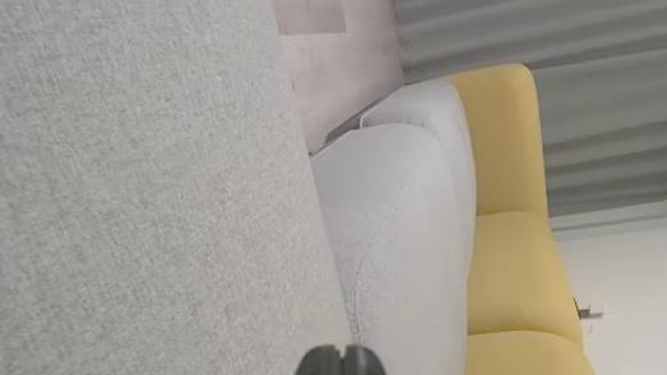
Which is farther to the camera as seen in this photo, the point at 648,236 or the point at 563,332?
the point at 648,236

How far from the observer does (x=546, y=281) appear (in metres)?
1.979

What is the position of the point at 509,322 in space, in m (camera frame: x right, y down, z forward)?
(0.503, 0.380, 1.742)

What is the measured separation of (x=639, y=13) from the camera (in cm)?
337.1

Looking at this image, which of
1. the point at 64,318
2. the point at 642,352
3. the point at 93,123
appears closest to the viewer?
the point at 64,318

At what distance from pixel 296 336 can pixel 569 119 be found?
3533mm

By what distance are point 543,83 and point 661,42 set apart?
23.65 inches

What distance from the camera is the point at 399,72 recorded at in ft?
11.301

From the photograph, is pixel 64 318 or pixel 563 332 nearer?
pixel 64 318

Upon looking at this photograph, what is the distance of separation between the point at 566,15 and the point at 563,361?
2.434 meters

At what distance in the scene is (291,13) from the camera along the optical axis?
1.729m

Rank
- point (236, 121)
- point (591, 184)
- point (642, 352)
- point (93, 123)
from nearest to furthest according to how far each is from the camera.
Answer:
point (93, 123), point (236, 121), point (642, 352), point (591, 184)

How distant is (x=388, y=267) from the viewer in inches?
29.36

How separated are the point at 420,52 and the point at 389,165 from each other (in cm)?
262.2

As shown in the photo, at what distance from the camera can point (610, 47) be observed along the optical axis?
343.5 centimetres

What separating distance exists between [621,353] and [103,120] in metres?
2.164

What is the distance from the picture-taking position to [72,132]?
0.183 metres

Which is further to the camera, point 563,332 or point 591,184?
point 591,184

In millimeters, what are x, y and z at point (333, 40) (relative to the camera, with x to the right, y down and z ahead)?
(0, -461, 2136)

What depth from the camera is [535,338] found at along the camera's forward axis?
162.9 cm

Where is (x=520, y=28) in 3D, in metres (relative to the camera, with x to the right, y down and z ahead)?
(0.990, -0.822, 3.513)

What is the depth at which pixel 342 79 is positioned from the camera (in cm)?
219.5

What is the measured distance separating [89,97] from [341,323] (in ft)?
0.851
